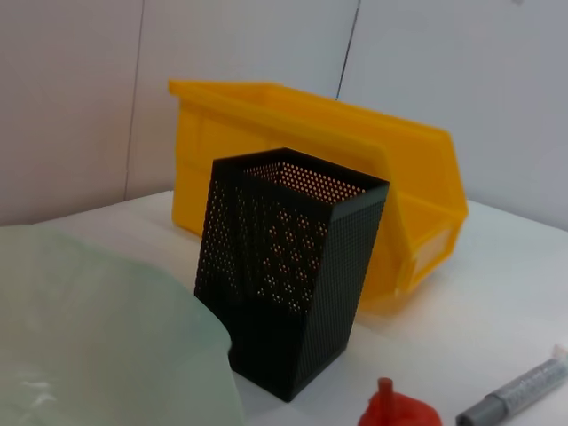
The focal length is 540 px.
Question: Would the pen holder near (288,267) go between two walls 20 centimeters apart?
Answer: yes

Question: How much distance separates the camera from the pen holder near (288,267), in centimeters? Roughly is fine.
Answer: 25 centimeters

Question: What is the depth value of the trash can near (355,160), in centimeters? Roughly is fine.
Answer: 34 centimeters

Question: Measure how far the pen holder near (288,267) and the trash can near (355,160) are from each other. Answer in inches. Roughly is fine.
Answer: 4 inches

